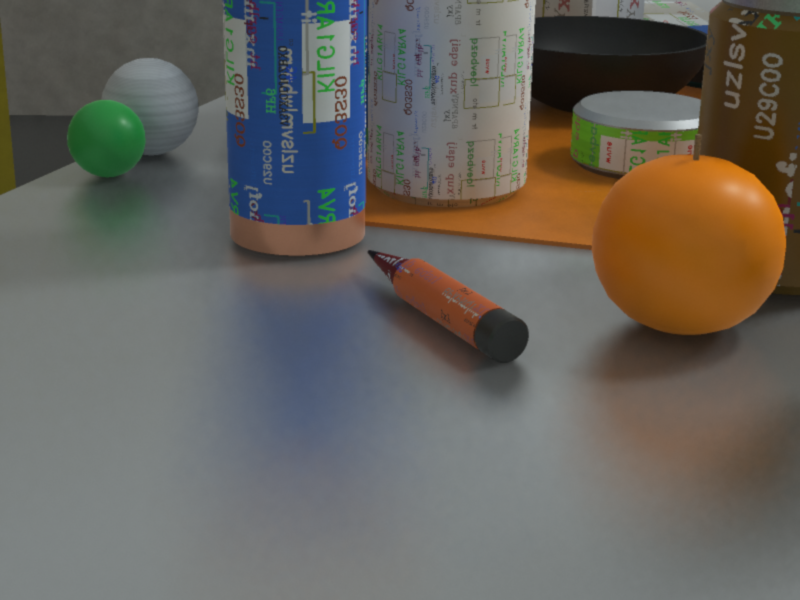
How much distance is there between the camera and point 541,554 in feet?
1.280

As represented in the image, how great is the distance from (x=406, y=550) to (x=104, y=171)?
1.340ft

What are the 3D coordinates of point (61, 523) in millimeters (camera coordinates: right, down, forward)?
(-102, 67, 402)

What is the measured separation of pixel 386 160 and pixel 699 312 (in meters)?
0.233

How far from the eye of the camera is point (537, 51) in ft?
2.817

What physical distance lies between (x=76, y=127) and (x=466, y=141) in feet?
0.710

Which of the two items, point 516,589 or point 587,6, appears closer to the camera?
point 516,589

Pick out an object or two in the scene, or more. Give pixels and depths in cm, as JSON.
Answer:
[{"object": "marker", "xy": [455, 306], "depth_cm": 53.2}, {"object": "ball", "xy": [156, 101], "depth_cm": 76.1}]

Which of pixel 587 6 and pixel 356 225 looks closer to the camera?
pixel 356 225

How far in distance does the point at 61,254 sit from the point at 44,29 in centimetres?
356.3

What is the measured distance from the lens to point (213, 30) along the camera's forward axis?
3.991 meters

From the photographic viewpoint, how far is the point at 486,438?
1.505ft

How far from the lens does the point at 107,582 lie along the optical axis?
37.3 cm

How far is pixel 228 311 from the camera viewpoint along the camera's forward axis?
0.564 meters

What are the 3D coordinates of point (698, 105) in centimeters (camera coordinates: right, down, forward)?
(17.3, -11.3, 77.4)

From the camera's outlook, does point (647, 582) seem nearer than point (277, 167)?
Yes

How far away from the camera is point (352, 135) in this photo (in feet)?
2.029

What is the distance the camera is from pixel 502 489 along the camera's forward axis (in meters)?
0.426
